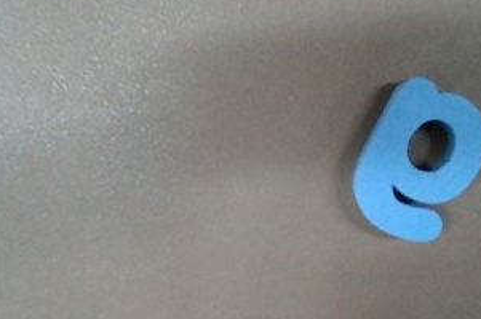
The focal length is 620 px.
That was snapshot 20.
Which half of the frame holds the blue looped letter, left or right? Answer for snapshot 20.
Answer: right
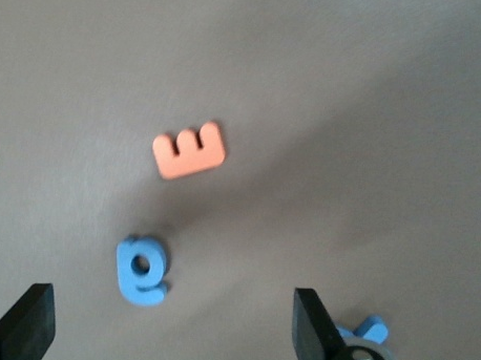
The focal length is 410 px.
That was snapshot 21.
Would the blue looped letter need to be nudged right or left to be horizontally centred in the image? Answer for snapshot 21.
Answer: right
